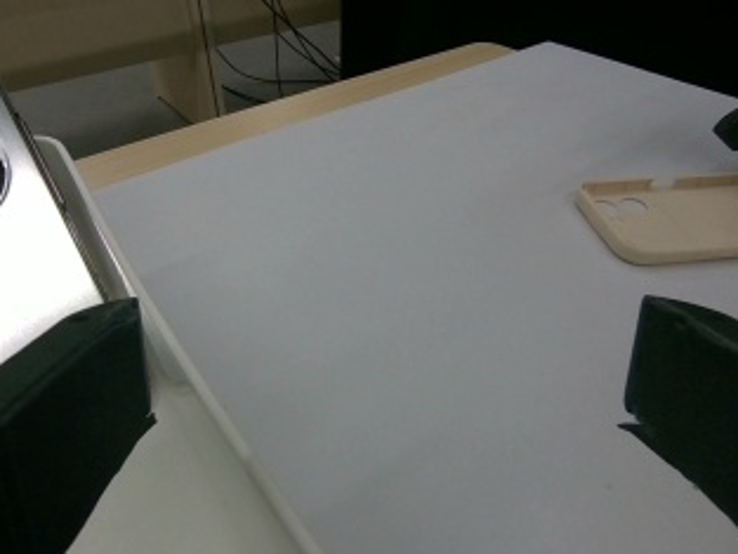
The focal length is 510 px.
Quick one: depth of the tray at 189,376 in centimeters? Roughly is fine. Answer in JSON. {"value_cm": 13}
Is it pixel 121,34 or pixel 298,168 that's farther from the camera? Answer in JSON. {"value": "pixel 121,34"}
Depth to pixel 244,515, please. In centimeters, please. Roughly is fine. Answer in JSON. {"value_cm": 20}
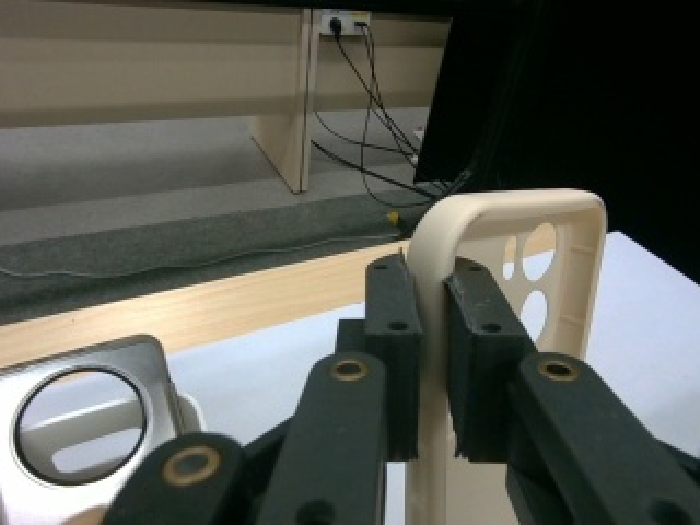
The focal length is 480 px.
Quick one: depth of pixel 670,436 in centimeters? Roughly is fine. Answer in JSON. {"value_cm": 36}
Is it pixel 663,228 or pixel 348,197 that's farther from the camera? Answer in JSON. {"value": "pixel 348,197"}
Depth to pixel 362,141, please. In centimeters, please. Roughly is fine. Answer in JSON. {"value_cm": 231}
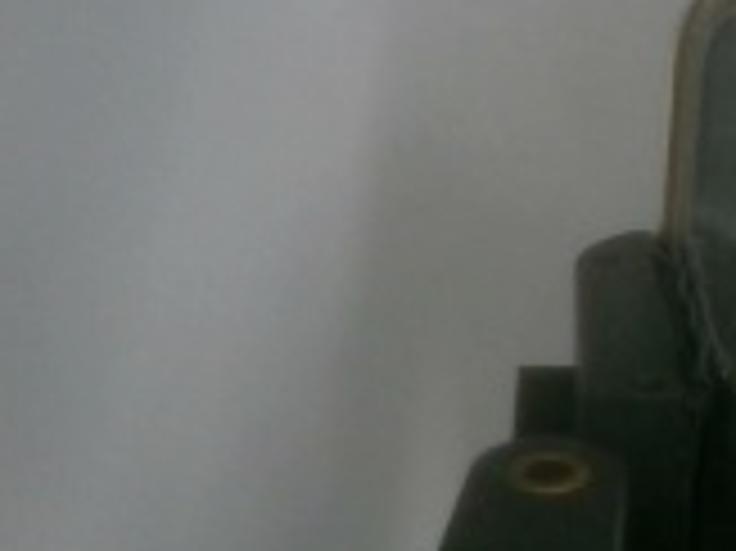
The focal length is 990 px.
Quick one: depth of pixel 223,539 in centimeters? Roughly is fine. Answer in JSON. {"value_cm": 15}
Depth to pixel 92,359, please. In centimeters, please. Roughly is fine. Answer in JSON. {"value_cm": 16}
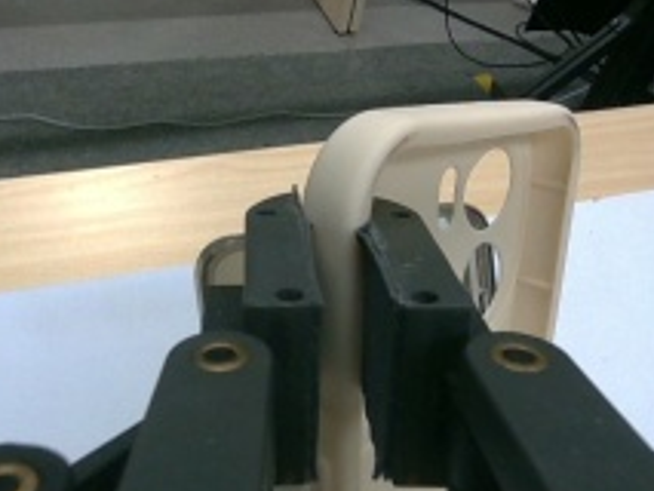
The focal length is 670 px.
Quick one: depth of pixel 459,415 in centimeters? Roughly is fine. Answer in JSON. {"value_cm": 8}
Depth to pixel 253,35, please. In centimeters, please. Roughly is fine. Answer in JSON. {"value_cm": 171}
